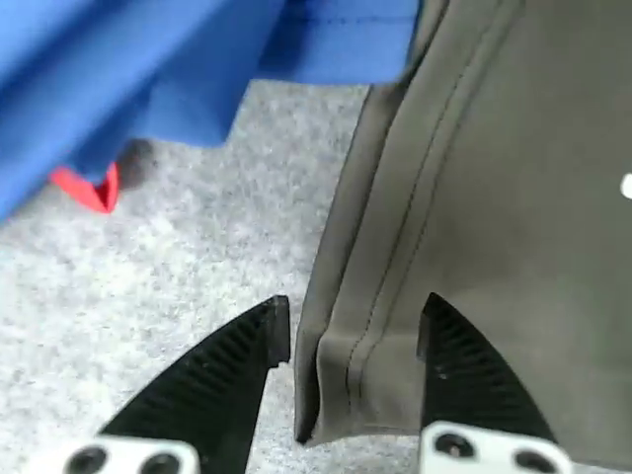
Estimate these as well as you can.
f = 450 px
The segment joining the dark shirt at (474, 177) and the spot at (513, 383) has a length of 2.2in.
The segment joining the spot at (400, 146) and the spot at (46, 386) has a length of 5.8in.
The segment joining the spot at (283, 441) and the spot at (620, 356) has a length of 4.8in.
The segment joining the spot at (319, 156) and the spot at (313, 344) has a length of 2.5in.
In this image, the depth of the spot at (400, 146) is roughly 4.6in.
The range from the camera to the spot at (620, 356) is 5.8in.
The spot at (46, 386) sits 6.4in from the camera.
